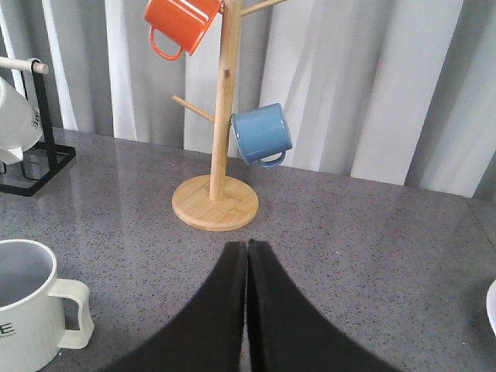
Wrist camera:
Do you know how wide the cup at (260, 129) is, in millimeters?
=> 67 mm
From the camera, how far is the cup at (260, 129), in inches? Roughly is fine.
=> 19 in
